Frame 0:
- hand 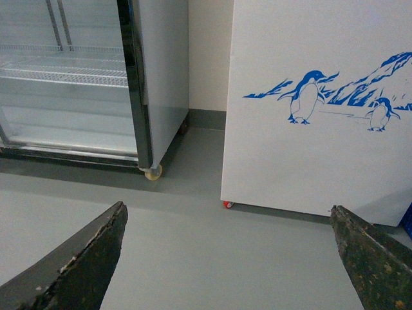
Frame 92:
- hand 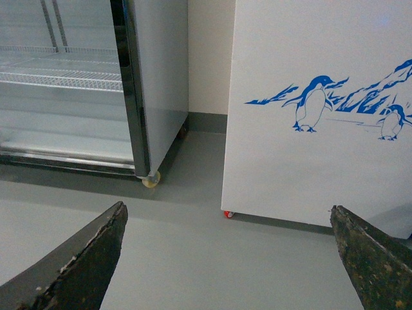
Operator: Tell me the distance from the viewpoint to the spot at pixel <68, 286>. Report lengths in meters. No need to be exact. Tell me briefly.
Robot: The depth is 0.06 m.
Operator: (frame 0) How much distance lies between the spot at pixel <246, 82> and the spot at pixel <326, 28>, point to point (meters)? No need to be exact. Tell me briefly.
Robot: Approximately 0.18 m.
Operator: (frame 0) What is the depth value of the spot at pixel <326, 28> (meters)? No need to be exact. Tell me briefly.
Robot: It's roughly 0.49 m from the lens.
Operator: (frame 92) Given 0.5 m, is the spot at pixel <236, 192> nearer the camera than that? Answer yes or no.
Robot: No.
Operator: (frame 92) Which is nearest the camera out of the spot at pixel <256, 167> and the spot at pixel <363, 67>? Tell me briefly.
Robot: The spot at pixel <363, 67> is the nearer one.
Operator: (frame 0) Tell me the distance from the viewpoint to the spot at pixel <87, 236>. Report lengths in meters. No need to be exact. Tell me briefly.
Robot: About 0.08 m from the camera.
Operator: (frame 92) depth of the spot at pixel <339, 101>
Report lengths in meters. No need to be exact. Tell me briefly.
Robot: 0.51 m, roughly.
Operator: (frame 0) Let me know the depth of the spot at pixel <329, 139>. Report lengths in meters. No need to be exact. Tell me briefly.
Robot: It's 0.61 m away.
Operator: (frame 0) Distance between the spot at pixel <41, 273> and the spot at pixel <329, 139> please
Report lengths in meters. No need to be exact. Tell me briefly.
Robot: My estimate is 0.64 m.
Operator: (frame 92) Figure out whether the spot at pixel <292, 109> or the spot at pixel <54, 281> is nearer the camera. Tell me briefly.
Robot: I'd say the spot at pixel <54, 281>.
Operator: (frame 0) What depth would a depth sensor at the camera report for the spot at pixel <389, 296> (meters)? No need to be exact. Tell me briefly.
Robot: Close to 0.07 m.
